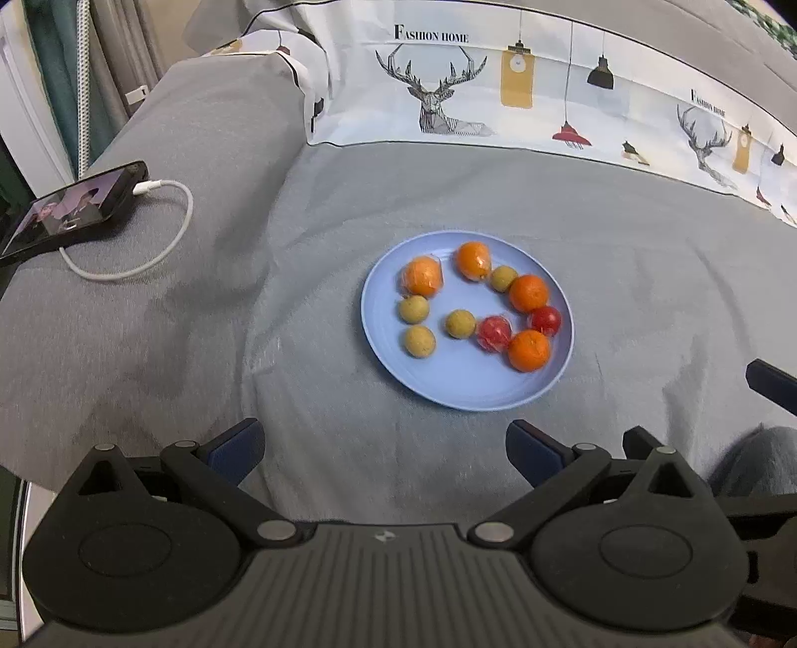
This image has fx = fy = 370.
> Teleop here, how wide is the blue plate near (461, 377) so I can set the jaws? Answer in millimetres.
roughly 200 millimetres
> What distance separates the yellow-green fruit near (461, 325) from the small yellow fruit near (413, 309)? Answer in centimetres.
About 4.5 centimetres apart.
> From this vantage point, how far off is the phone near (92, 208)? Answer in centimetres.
That's 19.2 centimetres.
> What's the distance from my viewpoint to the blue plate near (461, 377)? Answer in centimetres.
It's about 31.4 centimetres away.
